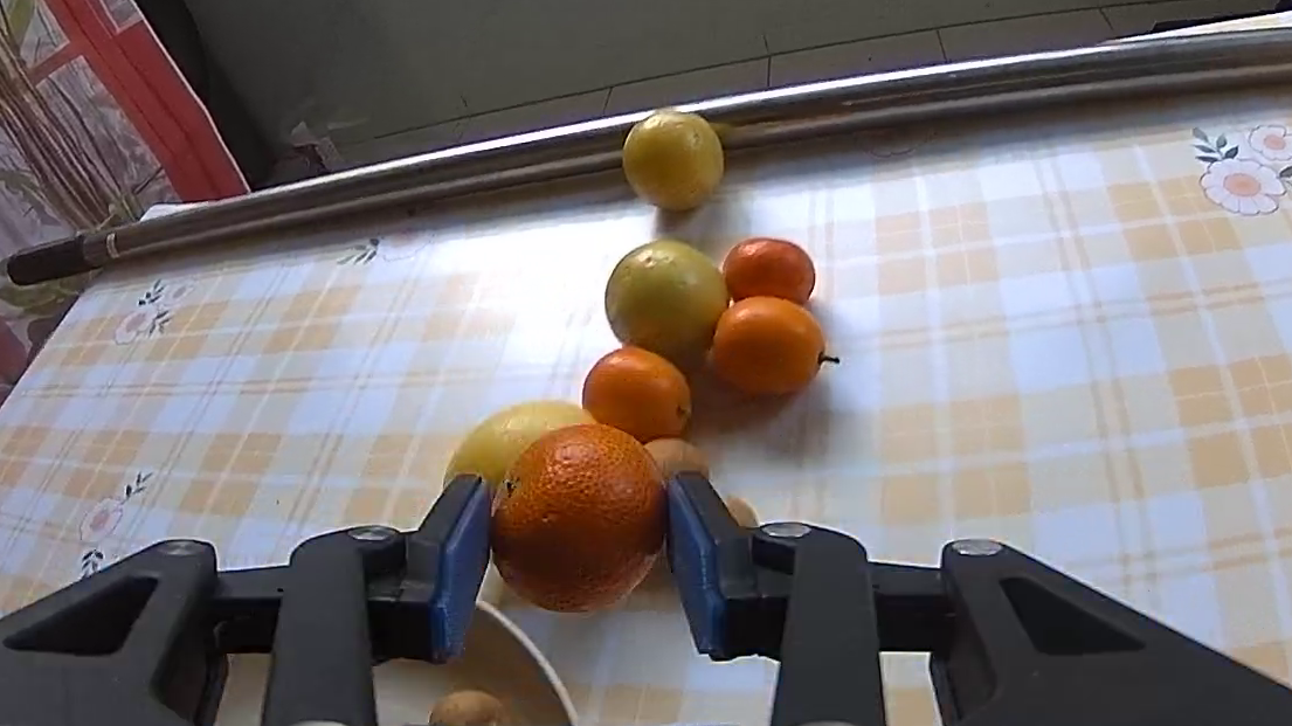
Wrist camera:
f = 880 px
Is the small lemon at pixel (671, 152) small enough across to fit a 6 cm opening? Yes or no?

yes

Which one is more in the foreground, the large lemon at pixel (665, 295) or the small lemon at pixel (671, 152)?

the large lemon

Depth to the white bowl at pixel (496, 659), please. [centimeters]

approximately 25.0 cm

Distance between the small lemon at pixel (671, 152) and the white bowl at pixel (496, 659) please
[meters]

approximately 0.235 m

